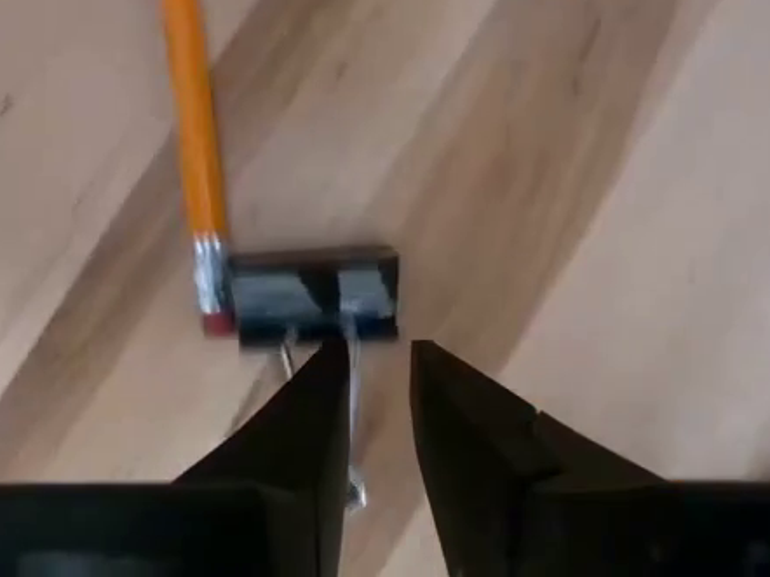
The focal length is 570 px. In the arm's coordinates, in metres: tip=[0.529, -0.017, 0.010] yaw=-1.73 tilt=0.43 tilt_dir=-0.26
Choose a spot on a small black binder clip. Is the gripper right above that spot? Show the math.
Small black binder clip: at (314, 298)
Going straight down, the gripper lands at: (382, 356)
Gap right in the picture: about -0.014 m
Gap up in the picture: about 0.012 m
Picture right, in the arm's axes = (cos(yaw), sin(yaw)) = (cos(-1.73), sin(-1.73)) = (-0.159, -0.987)
Picture up, in the arm's axes = (-sin(yaw), cos(yaw)) = (0.987, -0.159)
Move = gap right * picture right + gap up * picture up = -0.014 * (-0.159, -0.987) + 0.012 * (0.987, -0.159) = (0.014, 0.012) m
Goal = tip + move = (0.529, -0.017) + (0.014, 0.012) = (0.543, -0.005) m
Length of the move = sqrt(0.014^2 + 0.012^2) = 0.018 m
Lined up (within 0.02 m)? 0.018 < 0.02, so yes
